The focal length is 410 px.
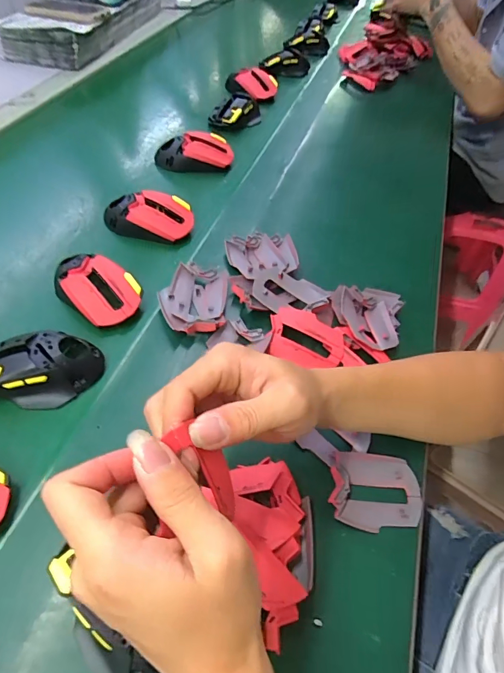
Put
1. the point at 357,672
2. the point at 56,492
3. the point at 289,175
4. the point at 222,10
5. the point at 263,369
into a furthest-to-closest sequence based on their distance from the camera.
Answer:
the point at 222,10
the point at 289,175
the point at 357,672
the point at 263,369
the point at 56,492

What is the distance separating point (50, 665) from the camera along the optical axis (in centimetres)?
26.3

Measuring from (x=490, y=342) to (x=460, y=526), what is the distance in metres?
0.553

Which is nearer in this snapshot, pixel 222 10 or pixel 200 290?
pixel 200 290

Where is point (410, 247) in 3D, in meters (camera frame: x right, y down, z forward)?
(0.254, -0.144, 0.665)

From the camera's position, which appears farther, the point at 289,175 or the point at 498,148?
the point at 498,148

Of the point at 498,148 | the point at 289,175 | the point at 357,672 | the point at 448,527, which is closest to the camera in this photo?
the point at 357,672

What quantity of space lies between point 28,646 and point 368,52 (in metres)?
1.132

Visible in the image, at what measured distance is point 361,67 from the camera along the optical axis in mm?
906

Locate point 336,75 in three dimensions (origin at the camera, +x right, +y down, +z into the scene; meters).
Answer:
(0.184, -0.569, 0.904)

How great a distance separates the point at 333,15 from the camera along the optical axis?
109.1 centimetres

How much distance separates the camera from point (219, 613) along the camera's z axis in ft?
0.549

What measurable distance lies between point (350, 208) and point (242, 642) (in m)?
0.590

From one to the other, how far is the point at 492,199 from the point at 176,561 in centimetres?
112.9

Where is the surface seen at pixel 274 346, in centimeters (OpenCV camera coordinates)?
(2.3, 1.0, 41.7)

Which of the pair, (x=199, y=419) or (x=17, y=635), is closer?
(x=199, y=419)

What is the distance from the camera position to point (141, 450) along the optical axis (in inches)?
7.43

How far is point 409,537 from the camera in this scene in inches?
13.21

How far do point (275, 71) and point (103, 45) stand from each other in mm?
360

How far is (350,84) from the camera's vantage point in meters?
0.865

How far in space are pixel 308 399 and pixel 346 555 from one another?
0.534 ft

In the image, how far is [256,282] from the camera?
46.2 centimetres

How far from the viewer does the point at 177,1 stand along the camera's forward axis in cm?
107.6
